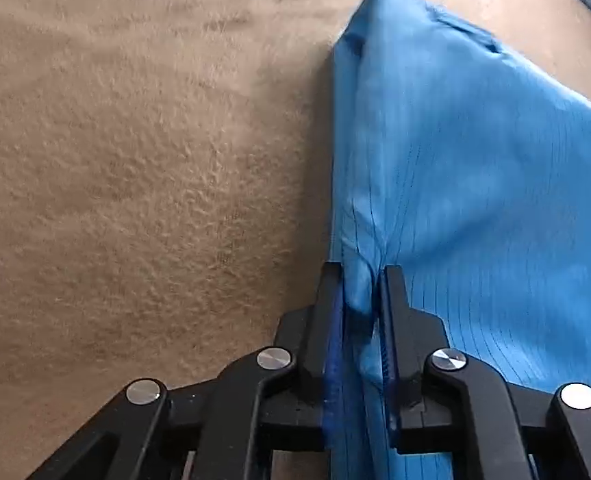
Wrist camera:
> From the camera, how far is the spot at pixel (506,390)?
7.1 cm from the camera.
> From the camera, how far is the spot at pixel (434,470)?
11.1 cm from the camera.
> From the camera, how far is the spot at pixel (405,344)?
9.0 cm from the camera.
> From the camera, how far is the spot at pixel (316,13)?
17.8 cm from the camera.
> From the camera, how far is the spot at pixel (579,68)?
34.1 cm from the camera.
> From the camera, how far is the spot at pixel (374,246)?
13.1 cm from the camera.
